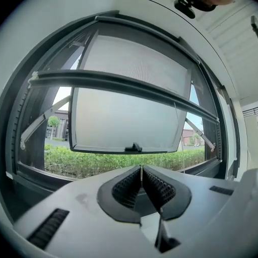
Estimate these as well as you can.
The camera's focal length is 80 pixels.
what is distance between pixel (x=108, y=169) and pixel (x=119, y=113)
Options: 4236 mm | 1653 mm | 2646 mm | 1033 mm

1033 mm

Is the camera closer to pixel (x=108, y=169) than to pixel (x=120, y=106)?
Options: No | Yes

No

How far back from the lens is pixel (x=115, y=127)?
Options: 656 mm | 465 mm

465 mm

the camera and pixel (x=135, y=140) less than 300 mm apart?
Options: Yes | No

No

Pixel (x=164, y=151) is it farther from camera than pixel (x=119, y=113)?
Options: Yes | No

Yes

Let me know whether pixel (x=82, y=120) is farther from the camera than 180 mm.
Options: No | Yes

Yes

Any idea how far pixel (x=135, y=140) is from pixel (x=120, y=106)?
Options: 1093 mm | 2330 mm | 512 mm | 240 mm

240 mm

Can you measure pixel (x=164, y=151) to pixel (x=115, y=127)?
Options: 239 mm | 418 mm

418 mm

